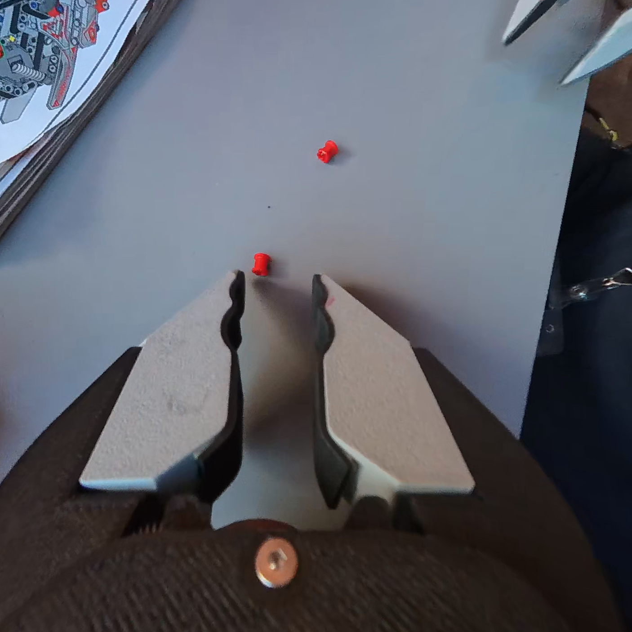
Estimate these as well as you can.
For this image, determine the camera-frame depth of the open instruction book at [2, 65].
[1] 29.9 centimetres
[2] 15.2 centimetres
2

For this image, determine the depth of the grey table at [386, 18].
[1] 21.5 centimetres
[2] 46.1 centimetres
1

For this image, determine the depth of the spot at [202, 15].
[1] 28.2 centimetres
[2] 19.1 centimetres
2

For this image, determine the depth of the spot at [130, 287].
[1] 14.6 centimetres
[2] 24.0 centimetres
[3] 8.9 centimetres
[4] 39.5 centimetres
1

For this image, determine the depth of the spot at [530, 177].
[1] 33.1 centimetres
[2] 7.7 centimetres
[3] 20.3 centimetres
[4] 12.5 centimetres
3

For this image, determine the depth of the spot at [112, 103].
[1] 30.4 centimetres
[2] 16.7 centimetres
2

